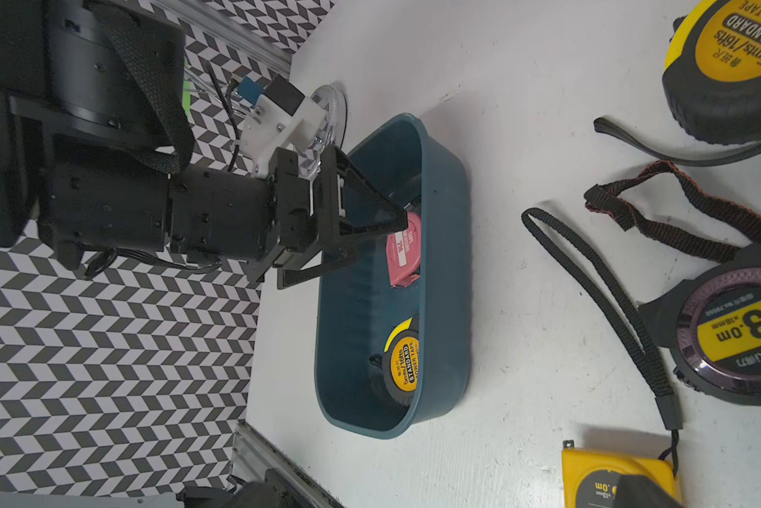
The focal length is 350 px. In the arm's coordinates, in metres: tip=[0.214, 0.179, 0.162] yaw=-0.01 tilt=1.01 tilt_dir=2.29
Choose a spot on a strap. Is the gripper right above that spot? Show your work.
Strap: pixel (122, 31)
Spot straight below the gripper: (619, 431)
Offset right in the image ≈ -0.117 m
Offset up in the image ≈ 0.169 m
Image right, in the arm's axes = (cos(yaw), sin(yaw)) = (cos(-0.01), sin(-0.01)) = (1.000, -0.010)
Image up, in the arm's axes = (-sin(yaw), cos(yaw)) = (0.010, 1.000)
Move = offset right * image right + offset up * image up = -0.117 * (1.000, -0.010) + 0.169 * (0.010, 1.000) = (-0.115, 0.170) m
Target = tip + move = (0.214, 0.179) + (-0.115, 0.170) = (0.099, 0.349) m
Distance to move = sqrt((-0.115)^2 + 0.170^2) = 0.205 m
Lined up (within 0.02 m)? 0.205 >= 0.02, so no
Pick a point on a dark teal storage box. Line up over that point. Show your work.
Dark teal storage box: pixel (404, 161)
Spot straight below the gripper: (619, 431)
Offset right in the image ≈ -0.164 m
Offset up in the image ≈ 0.216 m
Image right, in the arm's axes = (cos(yaw), sin(yaw)) = (cos(-0.01), sin(-0.01)) = (1.000, -0.010)
Image up, in the arm's axes = (-sin(yaw), cos(yaw)) = (0.010, 1.000)
Move = offset right * image right + offset up * image up = -0.164 * (1.000, -0.010) + 0.216 * (0.010, 1.000) = (-0.162, 0.218) m
Target = tip + move = (0.214, 0.179) + (-0.162, 0.218) = (0.052, 0.397) m
Distance to move = sqrt((-0.162)^2 + 0.218^2) = 0.272 m
Lined up already (within 0.02 m)? 0.272 >= 0.02, so no
